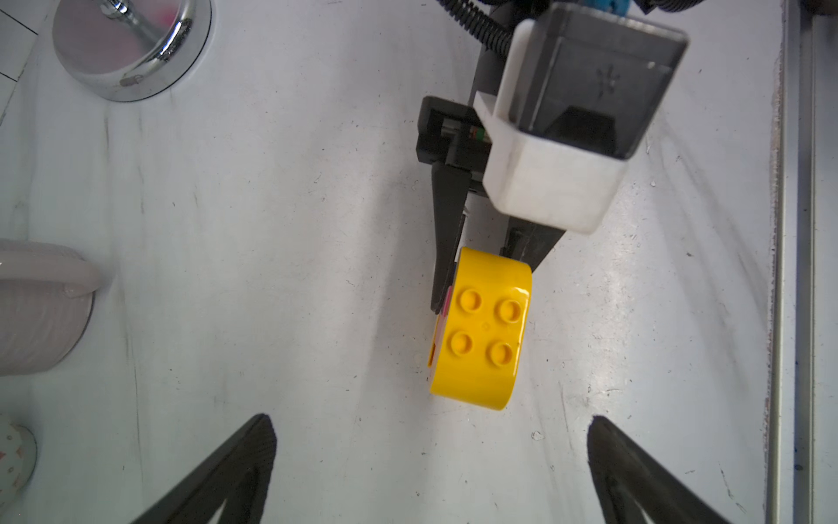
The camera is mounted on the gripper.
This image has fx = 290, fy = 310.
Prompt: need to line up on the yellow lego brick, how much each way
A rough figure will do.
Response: right: 20 mm, then up: 12 mm

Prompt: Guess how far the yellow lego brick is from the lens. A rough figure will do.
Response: 124 mm

